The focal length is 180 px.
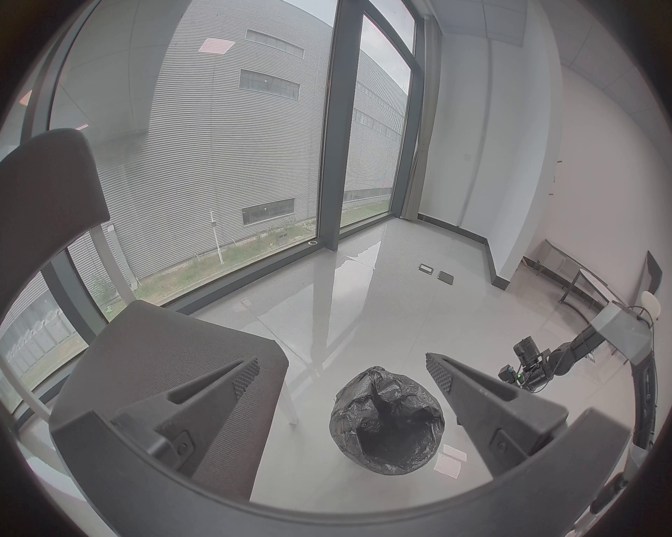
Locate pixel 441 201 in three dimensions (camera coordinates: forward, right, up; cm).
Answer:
(231.8, 151.4, 96.7)

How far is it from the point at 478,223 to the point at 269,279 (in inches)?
107.23

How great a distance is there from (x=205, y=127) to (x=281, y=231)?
737mm

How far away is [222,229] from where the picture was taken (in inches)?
32.20

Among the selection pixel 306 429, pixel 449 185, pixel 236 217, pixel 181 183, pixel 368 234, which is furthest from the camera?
pixel 449 185

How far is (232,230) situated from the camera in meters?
0.867

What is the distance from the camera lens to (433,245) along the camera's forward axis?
178.6 cm

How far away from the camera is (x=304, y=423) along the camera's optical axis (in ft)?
1.519

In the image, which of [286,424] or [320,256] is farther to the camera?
[320,256]

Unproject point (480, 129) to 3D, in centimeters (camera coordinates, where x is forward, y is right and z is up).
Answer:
(156.7, 184.1, 177.6)

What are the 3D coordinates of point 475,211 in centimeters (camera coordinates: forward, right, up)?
(208.3, 193.5, 79.4)

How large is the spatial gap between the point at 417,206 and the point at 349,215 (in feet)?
4.071

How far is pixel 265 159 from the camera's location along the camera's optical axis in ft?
2.762

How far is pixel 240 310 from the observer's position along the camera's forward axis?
821 mm

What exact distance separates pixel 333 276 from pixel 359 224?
0.875 metres

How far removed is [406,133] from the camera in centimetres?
191.8

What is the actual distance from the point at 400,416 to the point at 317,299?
0.694 meters

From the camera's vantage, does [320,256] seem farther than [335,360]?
Yes

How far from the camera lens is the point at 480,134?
159.4cm

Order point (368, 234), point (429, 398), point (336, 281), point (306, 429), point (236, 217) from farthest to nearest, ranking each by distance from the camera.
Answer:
point (368, 234) > point (336, 281) > point (236, 217) > point (306, 429) > point (429, 398)

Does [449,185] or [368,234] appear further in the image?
[449,185]

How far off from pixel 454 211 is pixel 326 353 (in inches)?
102.82

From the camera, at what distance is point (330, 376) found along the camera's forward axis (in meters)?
0.615
